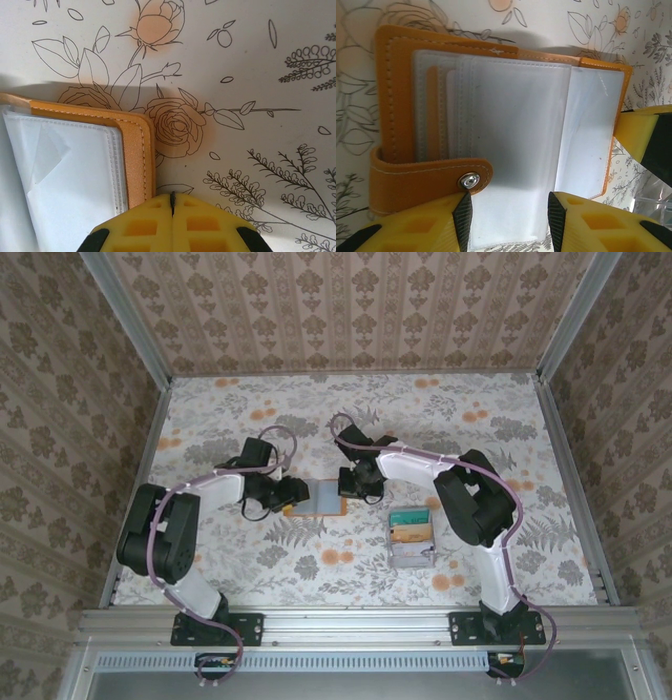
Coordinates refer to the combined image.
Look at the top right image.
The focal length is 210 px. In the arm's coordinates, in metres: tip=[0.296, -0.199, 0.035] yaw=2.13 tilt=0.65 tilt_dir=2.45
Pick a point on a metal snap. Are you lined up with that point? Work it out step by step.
Metal snap: pixel (470, 181)
Where the gripper would land if it went straight down: (497, 191)
Error right in the picture ≈ -0.017 m
Error up in the picture ≈ 0.013 m
Picture right, in the arm's axes = (cos(yaw), sin(yaw)) = (cos(2.13), sin(2.13)) = (-0.531, 0.848)
Picture up, in the arm's axes = (-sin(yaw), cos(yaw)) = (-0.848, -0.531)
Move = error right · picture right + error up · picture up = -0.017 · (-0.531, 0.848) + 0.013 · (-0.848, -0.531) = (-0.002, -0.021) m
Target = tip + move = (0.296, -0.199) + (-0.002, -0.021) = (0.294, -0.220) m
Distance to move = √((-0.002)² + (-0.021)²) = 0.021 m
Lined up (within 0.02 m)? 0.021 ≥ 0.02, so no
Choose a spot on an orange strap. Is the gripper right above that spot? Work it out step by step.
Orange strap: pixel (415, 184)
Where the gripper would land if it went straight down: (497, 191)
Error right in the picture ≈ -0.038 m
Error up in the picture ≈ 0.019 m
Picture right, in the arm's axes = (cos(yaw), sin(yaw)) = (cos(2.13), sin(2.13)) = (-0.531, 0.848)
Picture up, in the arm's axes = (-sin(yaw), cos(yaw)) = (-0.848, -0.531)
Move = error right · picture right + error up · picture up = -0.038 · (-0.531, 0.848) + 0.019 · (-0.848, -0.531) = (0.004, -0.042) m
Target = tip + move = (0.296, -0.199) + (0.004, -0.042) = (0.300, -0.241) m
Distance to move = √(0.004² + (-0.042)²) = 0.042 m
Lined up (within 0.02 m)? 0.042 ≥ 0.02, so no
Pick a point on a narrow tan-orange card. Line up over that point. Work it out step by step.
Narrow tan-orange card: pixel (432, 113)
Where the gripper would land if it went straight down: (497, 191)
Error right in the picture ≈ -0.027 m
Error up in the picture ≈ 0.043 m
Picture right, in the arm's axes = (cos(yaw), sin(yaw)) = (cos(2.13), sin(2.13)) = (-0.531, 0.848)
Picture up, in the arm's axes = (-sin(yaw), cos(yaw)) = (-0.848, -0.531)
Move = error right · picture right + error up · picture up = -0.027 · (-0.531, 0.848) + 0.043 · (-0.848, -0.531) = (-0.022, -0.046) m
Target = tip + move = (0.296, -0.199) + (-0.022, -0.046) = (0.274, -0.245) m
Distance to move = √((-0.022)² + (-0.046)²) = 0.051 m
Lined up before moving (within 0.02 m)? 0.051 ≥ 0.02, so no
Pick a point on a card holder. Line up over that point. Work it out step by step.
Card holder: pixel (399, 94)
Where the gripper would land if it went straight down: (497, 191)
Error right in the picture ≈ -0.037 m
Error up in the picture ≈ 0.050 m
Picture right, in the arm's axes = (cos(yaw), sin(yaw)) = (cos(2.13), sin(2.13)) = (-0.531, 0.848)
Picture up, in the arm's axes = (-sin(yaw), cos(yaw)) = (-0.848, -0.531)
Move = error right · picture right + error up · picture up = -0.037 · (-0.531, 0.848) + 0.050 · (-0.848, -0.531) = (-0.023, -0.058) m
Target = tip + move = (0.296, -0.199) + (-0.023, -0.058) = (0.273, -0.257) m
Distance to move = √((-0.023)² + (-0.058)²) = 0.062 m
Lined up before moving (within 0.02 m)? 0.062 ≥ 0.02, so no
